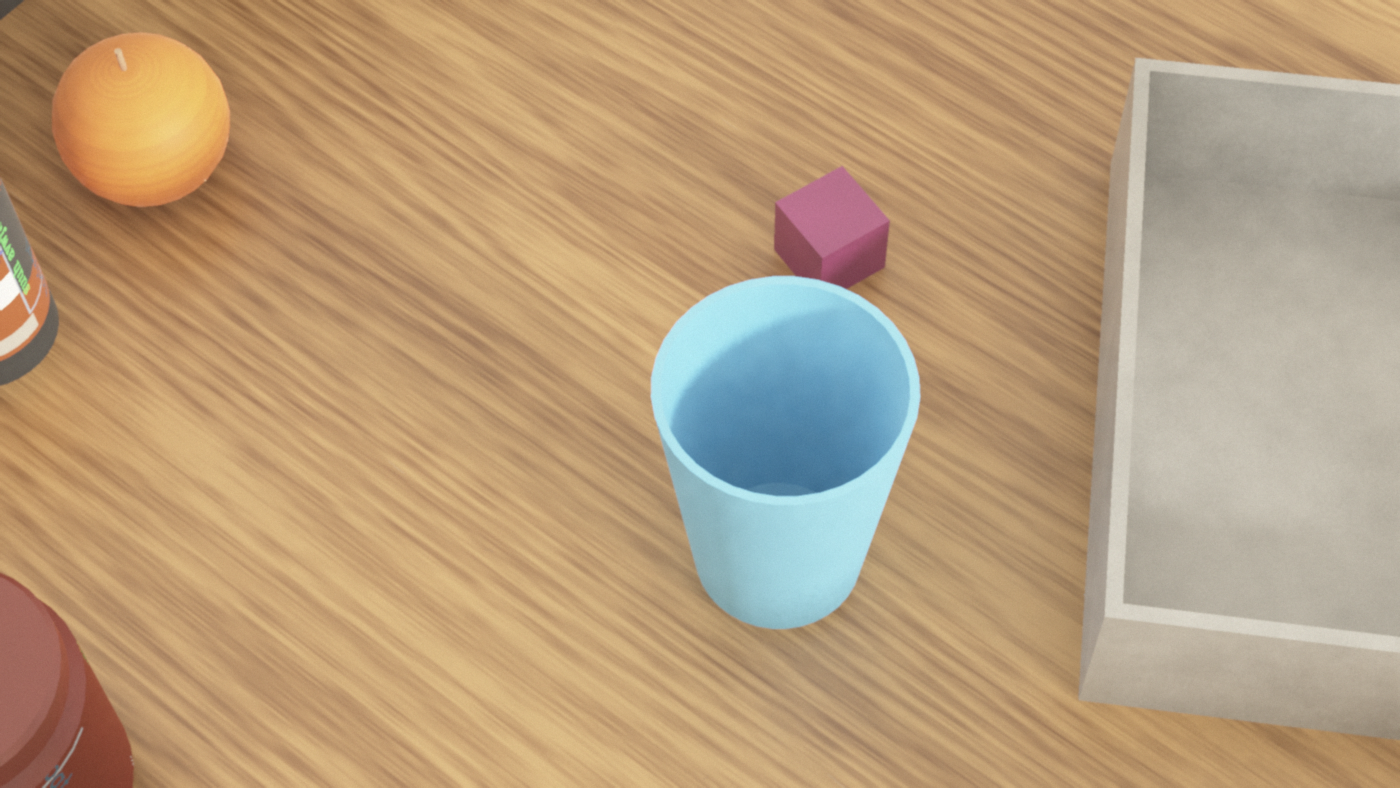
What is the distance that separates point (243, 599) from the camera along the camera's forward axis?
820 millimetres

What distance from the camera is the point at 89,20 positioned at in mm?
960

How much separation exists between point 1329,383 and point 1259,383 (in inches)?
1.01

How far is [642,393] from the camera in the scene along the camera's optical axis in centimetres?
86.3

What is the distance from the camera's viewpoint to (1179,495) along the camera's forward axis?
835 mm

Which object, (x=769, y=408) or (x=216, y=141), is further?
(x=216, y=141)

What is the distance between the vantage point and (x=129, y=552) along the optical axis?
32.68 inches

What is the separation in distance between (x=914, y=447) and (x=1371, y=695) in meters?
0.18

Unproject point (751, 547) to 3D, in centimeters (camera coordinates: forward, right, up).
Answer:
(74.6, 1.6, -4.9)

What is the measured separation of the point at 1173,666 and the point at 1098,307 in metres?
0.17

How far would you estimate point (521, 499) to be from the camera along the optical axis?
2.756 ft

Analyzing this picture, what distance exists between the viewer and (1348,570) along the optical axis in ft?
2.69

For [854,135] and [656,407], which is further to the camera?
[854,135]

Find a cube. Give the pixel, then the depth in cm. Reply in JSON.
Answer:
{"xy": [831, 231], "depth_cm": 86.3}

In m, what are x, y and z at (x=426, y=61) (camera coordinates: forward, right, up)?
(0.947, -0.111, 0.135)

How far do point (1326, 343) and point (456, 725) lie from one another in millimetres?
351

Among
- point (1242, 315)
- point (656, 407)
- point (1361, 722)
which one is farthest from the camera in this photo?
point (1242, 315)

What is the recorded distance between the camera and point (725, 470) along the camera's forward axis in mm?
821
